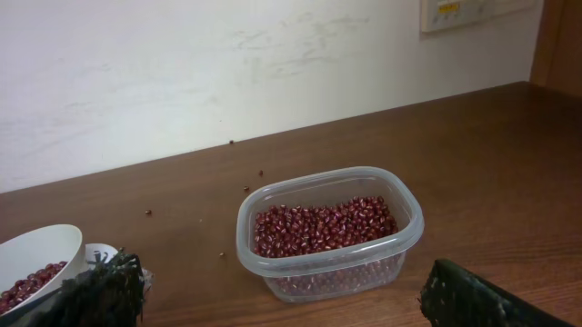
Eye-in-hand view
Width of the bowl at pixel (350, 269) please.
[a] 0.078 m
[b] 0.154 m
[c] 0.109 m
b

Camera distance of the bowl at pixel (350, 269)?
[a] 0.243 m
[b] 0.435 m
a

